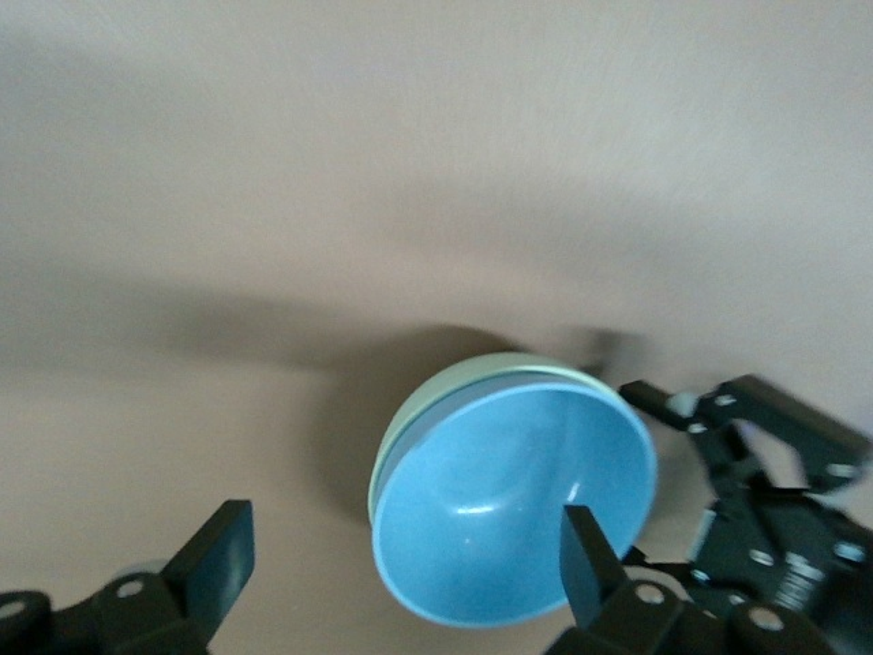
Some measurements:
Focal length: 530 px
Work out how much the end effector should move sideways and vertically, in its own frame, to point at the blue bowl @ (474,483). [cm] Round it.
3 centimeters to the right, 3 centimeters down.
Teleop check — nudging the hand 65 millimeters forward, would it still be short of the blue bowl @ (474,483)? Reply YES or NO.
YES.
